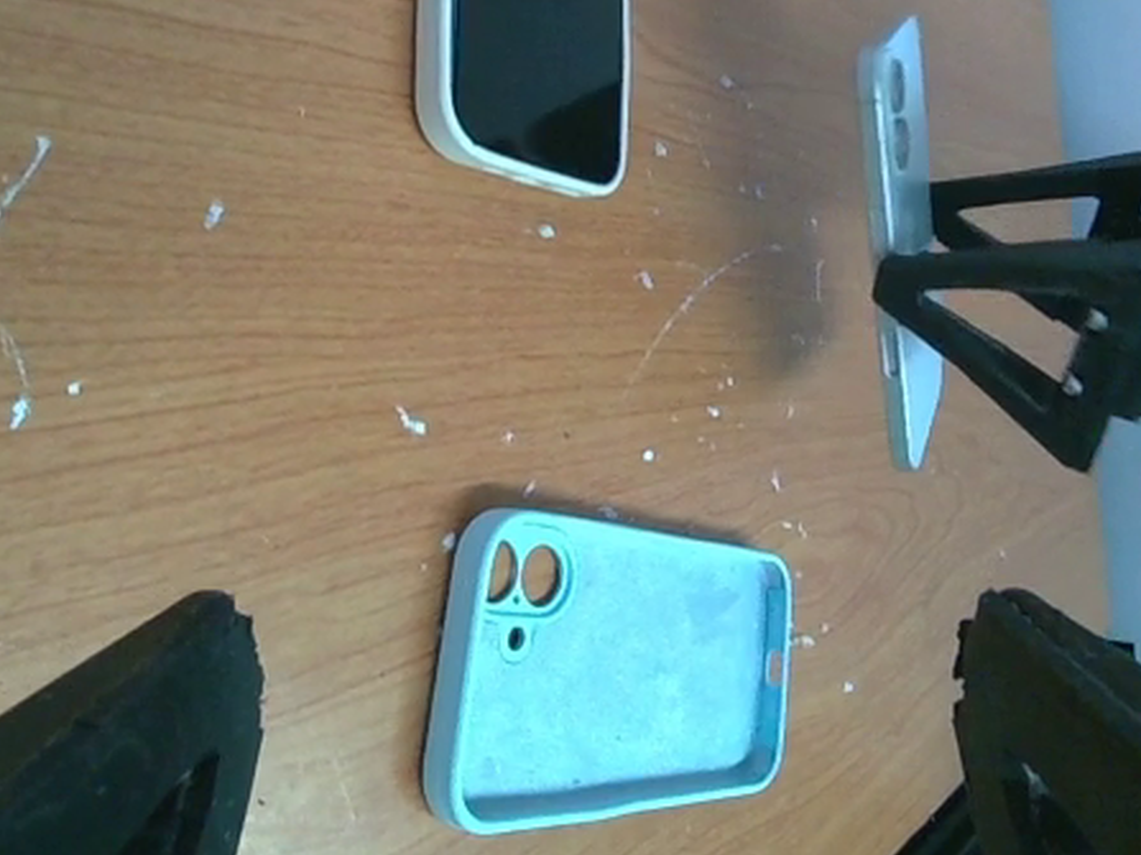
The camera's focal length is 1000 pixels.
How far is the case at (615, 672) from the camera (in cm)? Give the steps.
True span: about 7.9 cm
Endpoints: (593, 819), (637, 529)
Apparent span = sqrt((637 - 593)^2 + (819 - 529)^2) = 293 px
Distance = focal length * true span / apparent span = 1000 * 7.9 / 293 = 27.0 cm
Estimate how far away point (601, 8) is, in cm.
29.8
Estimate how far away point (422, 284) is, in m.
0.249
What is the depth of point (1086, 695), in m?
0.069
